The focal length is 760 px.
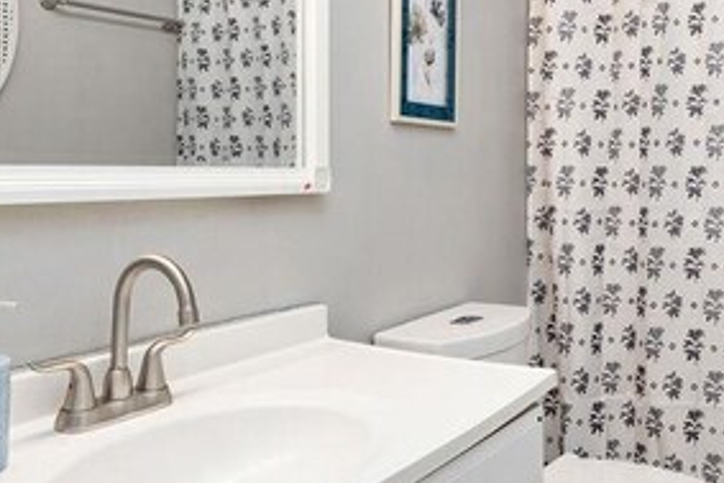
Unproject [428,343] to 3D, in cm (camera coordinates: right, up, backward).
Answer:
(14, -21, -155)

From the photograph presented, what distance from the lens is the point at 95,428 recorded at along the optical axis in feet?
3.46

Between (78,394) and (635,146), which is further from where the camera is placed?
(635,146)

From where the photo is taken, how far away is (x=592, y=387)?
2131 millimetres

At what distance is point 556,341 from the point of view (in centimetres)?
221

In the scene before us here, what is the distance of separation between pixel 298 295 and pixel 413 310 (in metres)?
0.38

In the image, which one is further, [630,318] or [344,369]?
[630,318]

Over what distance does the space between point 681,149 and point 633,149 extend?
0.14m

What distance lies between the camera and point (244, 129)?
4.35ft

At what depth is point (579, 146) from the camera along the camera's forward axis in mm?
2106

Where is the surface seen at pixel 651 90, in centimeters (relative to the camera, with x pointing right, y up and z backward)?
(80, 42, -198)

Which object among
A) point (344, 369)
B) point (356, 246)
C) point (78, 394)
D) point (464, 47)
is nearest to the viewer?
point (78, 394)

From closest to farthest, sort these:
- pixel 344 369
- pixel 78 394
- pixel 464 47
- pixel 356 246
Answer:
1. pixel 78 394
2. pixel 344 369
3. pixel 356 246
4. pixel 464 47

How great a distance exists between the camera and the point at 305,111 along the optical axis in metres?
1.42

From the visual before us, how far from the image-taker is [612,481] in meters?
1.62

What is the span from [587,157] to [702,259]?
430 mm

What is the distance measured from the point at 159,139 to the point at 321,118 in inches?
12.8

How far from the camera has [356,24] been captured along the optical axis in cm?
155

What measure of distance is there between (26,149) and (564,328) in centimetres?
155

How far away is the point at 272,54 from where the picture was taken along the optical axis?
1.36 metres

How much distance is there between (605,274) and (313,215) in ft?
3.27

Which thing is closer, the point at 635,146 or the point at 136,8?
the point at 136,8

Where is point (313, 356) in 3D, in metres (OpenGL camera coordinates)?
(-0.07, -0.20, -1.37)
